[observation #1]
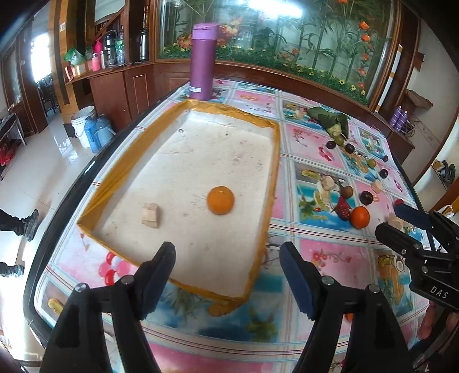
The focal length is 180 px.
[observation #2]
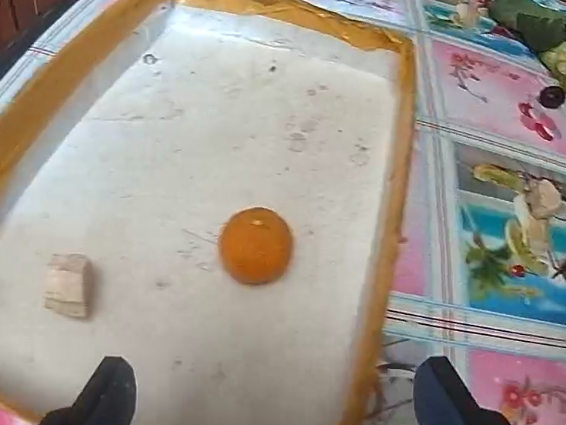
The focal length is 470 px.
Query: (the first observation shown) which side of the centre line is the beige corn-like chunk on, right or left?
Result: left
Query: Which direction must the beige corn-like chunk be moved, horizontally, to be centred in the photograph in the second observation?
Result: right
